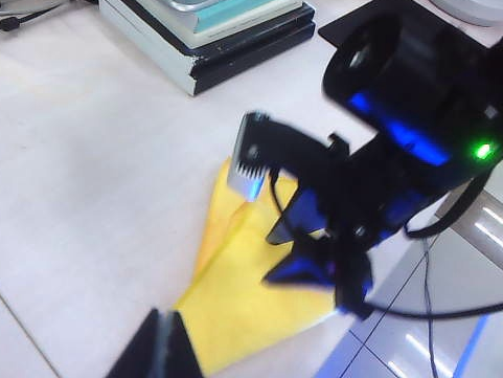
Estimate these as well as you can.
Q: How far away from the fingertips is the rag at x=234, y=305 in cm? No need to be exact.
A: 36cm
